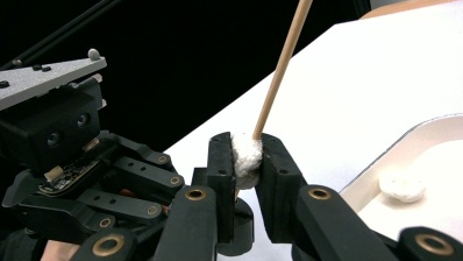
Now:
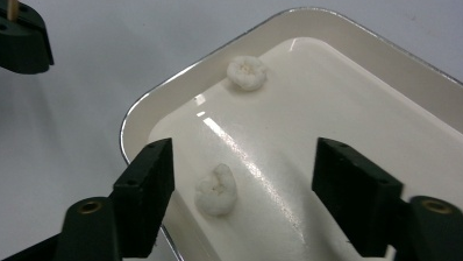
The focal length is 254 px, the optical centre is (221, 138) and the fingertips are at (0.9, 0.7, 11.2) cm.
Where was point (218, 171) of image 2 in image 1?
out of view
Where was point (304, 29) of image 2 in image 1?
[445, 135]
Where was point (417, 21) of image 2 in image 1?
out of view
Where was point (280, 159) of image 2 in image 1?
out of view
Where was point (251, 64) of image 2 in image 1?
[403, 177]
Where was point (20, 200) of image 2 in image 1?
out of view
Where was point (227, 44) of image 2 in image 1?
[371, 165]
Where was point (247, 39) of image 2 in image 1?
[388, 156]
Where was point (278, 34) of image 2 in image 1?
[418, 146]
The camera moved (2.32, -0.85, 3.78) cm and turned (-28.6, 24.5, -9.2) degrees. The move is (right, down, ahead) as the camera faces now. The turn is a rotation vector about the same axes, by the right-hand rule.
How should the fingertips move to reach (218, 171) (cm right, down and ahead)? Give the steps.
Match in image 1: out of view, so can't triangulate
Depth by eye ≈ 12.3 cm
Right of the camera = (x − centre x) × depth ÷ focal length = (218 − 221) × 12.3 ÷ 254 = -0.1 cm
Down from the camera = (y − centre y) × depth ÷ focal length = (171 − 138) × 12.3 ÷ 254 = 1.6 cm
Offset = (right, down, depth) − fingertips = (-0.1, 1.6, 12.3) − (0.9, 0.7, 11.2) = (-1.0, 0.9, 1.1) cm
Between the fingers? maybe
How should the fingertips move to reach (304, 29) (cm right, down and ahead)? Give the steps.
Match in image 1: (445, 135)
Lens distortion: small, but the parallax is too slight for a reliable depth
Depth by eye ≈ 16.5 cm
Right of the camera = (x − centre x) × depth ÷ focal length = (304 − 221) × 16.5 ÷ 254 = 5.4 cm
Down from the camera = (y − centre y) × depth ÷ focal length = (29 − 138) × 16.5 ÷ 254 = -7.1 cm
Offset = (right, down, depth) − fingertips = (5.4, -7.1, 16.5) − (0.9, 0.7, 11.2) = (4.5, -7.8, 5.3) cm
Between the fingers? no
